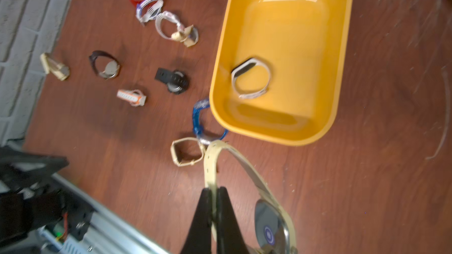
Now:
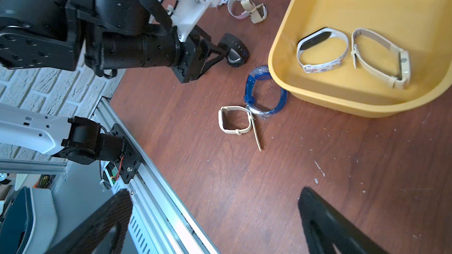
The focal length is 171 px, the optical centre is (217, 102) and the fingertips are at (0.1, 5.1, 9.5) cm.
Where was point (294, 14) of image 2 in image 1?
[225, 45]
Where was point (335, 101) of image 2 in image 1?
[265, 137]
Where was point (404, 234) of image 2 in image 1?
[318, 214]
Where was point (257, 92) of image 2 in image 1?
[203, 119]
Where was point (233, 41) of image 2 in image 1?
[171, 77]
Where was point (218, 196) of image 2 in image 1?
[186, 223]
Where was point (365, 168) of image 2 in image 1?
[291, 173]
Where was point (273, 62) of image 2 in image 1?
[213, 100]
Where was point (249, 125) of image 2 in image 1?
[202, 154]
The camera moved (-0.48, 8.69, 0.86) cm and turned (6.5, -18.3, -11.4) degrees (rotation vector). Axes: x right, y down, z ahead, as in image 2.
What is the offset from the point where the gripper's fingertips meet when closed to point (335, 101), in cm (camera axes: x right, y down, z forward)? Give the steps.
Match in image 1: (265, 137)
Lens distortion: small
With the camera's turn undone = (265, 137) rotated by (-6.5, 18.3, 11.4) degrees = (323, 182)
Disparity in y = 182 − 101 = 81 px
Pixels from centre = 182 − 102 = 80 px
Depth = (focal length × move down − pixels from centre × move ahead) / disparity = (171 × 8.69 − 80 × 0.86) / 81 = (1485.99 − 68.8) / 81 = 1417.19 / 81 = 17.5 cm
Right of the camera = (x − centre x) × depth / focal length = (335 − 217) × 17.5 / 171 = 12.1 cm
Down from the camera = (y − centre y) × depth / focal length = (101 − 102) × 17.5 / 171 = -0.1 cm
From the fingertips = (right, down, depth) − fingertips = (12.1, -0.1, 17.5) − (0.1, 5.1, 9.5) = (12.0, -5.2, 8.0) cm
Between the fingers? no
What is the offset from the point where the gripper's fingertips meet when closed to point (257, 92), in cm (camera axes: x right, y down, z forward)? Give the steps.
Match in image 1: (203, 119)
Lens distortion: small
With the camera's turn undone = (203, 119) rotated by (-6.5, 18.3, 11.4) degrees = (253, 142)
Disparity in y = 142 − 92 = 50 px
Pixels from centre = 142 − 102 = 40 px
Depth = (focal length × move down − pixels from centre × move ahead) / disparity = (171 × 8.69 − 40 × 0.86) / 50 = (1485.99 − 34.4) / 50 = 1451.59 / 50 = 29.0 cm
Right of the camera = (x − centre x) × depth / focal length = (257 − 217) × 29.0 / 171 = 6.8 cm
Down from the camera = (y − centre y) × depth / focal length = (92 − 102) × 29.0 / 171 = -1.7 cm
From the fingertips = (right, down, depth) − fingertips = (6.8, -1.7, 29.0) − (0.1, 5.1, 9.5) = (6.7, -6.8, 19.5) cm
Between the fingers? no
